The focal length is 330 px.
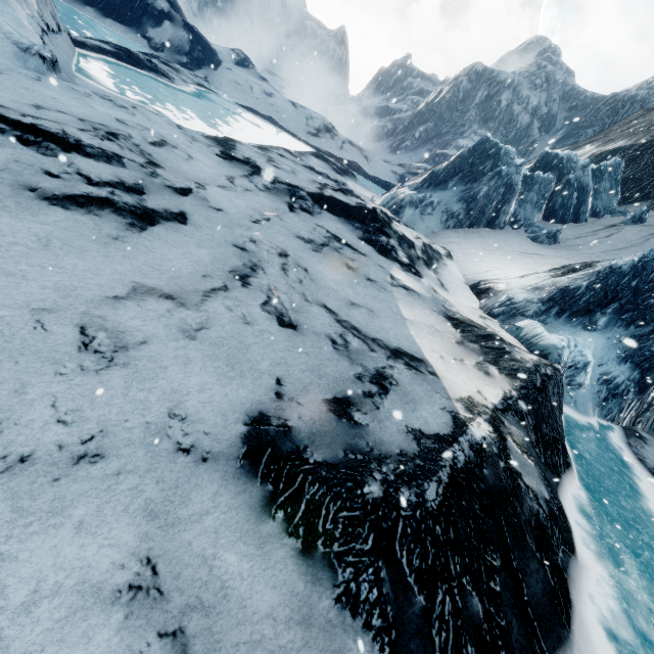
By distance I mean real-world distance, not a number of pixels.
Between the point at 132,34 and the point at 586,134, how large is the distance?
67.6 metres

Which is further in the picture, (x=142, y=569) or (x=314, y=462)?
(x=314, y=462)

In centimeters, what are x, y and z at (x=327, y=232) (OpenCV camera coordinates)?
(2, -343, 1185)

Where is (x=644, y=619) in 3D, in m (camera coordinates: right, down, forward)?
(5.59, 5.16, 5.76)

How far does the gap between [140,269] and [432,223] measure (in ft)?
66.1

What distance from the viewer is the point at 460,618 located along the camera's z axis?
11.5 feet

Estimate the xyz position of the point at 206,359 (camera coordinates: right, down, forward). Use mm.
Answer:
(-1774, 476, 4832)

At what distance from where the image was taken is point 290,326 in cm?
627

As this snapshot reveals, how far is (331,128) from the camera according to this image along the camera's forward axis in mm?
42188

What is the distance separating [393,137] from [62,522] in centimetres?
7398

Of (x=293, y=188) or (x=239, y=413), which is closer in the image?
(x=239, y=413)

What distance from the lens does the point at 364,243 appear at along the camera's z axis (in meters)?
12.7

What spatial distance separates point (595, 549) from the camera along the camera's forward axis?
6.50 metres

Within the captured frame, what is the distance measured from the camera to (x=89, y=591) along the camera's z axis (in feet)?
8.47

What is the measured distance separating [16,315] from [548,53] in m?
94.6

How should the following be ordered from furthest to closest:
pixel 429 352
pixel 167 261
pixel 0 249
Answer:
1. pixel 429 352
2. pixel 167 261
3. pixel 0 249

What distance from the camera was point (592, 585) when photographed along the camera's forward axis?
5.60 meters

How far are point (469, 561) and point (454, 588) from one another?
41cm

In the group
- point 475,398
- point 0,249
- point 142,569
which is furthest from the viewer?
point 475,398

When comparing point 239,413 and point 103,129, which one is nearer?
point 239,413

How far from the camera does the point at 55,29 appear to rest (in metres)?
15.7

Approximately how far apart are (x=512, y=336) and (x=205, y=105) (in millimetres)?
27087

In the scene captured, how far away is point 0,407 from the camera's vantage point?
3193 mm
